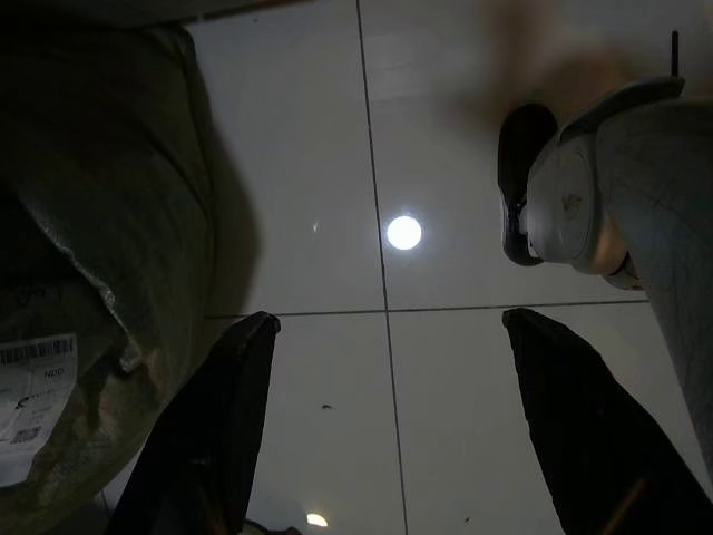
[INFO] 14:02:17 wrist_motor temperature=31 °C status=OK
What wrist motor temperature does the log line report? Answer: 31 °C
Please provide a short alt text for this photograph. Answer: Gripper view above a glossy tiled floor
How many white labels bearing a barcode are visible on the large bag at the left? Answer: One white label with a barcode is visible on the bag.
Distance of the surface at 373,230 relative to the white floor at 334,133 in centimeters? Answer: 13.3
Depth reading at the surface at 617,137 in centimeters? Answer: 19.1
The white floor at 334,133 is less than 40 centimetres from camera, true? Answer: No
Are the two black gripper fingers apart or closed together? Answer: The two gripper fingers are apart.
